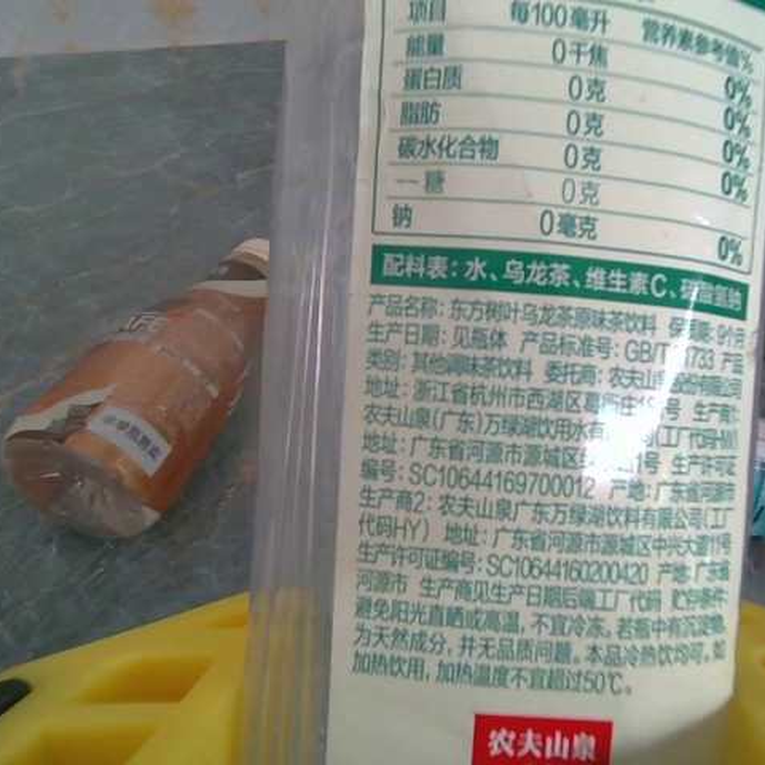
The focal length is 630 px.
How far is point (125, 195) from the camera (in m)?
0.36
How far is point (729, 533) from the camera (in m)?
0.06
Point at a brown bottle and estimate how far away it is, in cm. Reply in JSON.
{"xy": [102, 453], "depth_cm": 20.8}
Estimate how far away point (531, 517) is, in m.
0.06
